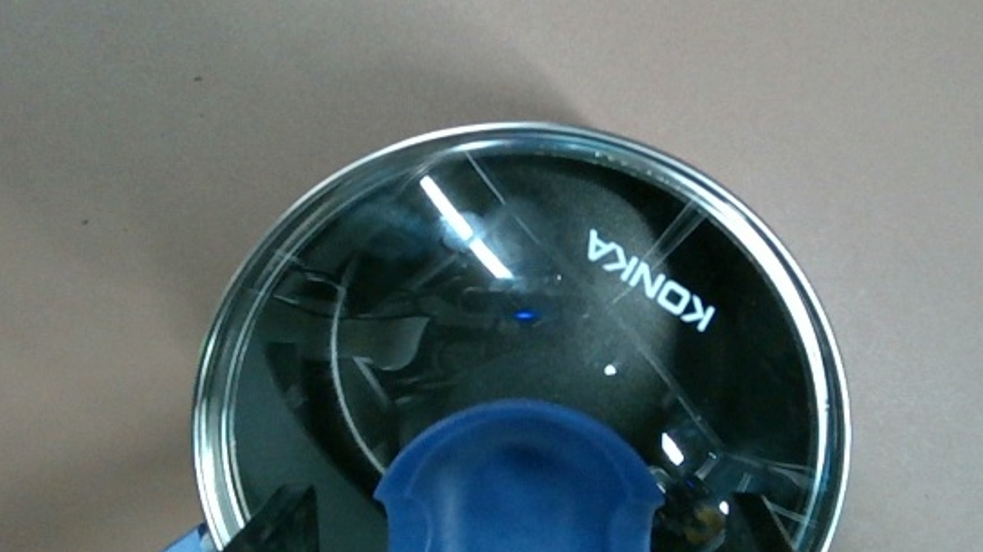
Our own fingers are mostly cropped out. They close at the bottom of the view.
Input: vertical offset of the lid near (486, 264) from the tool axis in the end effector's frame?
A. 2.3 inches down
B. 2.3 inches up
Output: B
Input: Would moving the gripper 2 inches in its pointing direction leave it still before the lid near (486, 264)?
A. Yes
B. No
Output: A
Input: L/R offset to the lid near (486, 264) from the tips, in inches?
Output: 0.6 inches left
